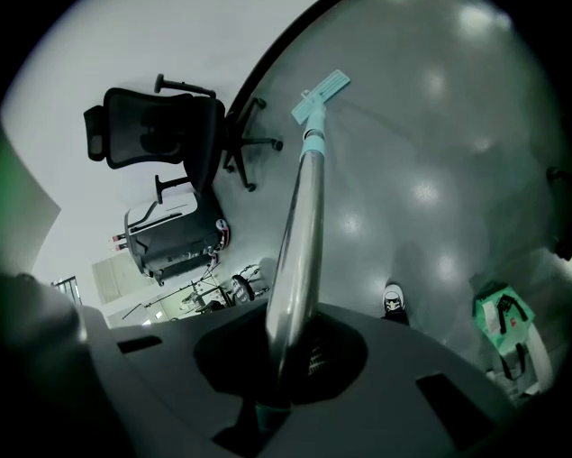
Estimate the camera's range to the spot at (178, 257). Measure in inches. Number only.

47.2

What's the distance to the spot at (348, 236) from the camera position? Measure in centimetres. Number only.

68.3

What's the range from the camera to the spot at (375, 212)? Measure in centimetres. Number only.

57.0

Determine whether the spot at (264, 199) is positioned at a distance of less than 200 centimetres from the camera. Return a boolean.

true

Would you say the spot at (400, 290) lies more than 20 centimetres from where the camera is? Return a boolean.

true

